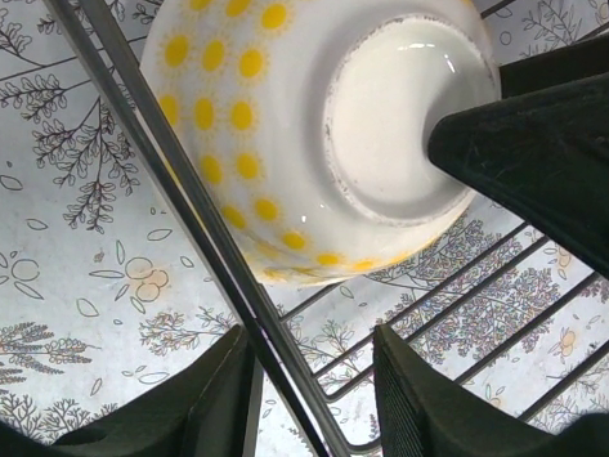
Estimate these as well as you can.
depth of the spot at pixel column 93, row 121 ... 7.3 inches
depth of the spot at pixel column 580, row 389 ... 13.1 inches
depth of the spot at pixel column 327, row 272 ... 6.3 inches
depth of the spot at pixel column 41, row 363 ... 7.7 inches
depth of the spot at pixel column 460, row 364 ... 11.2 inches
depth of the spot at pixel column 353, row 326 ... 9.8 inches
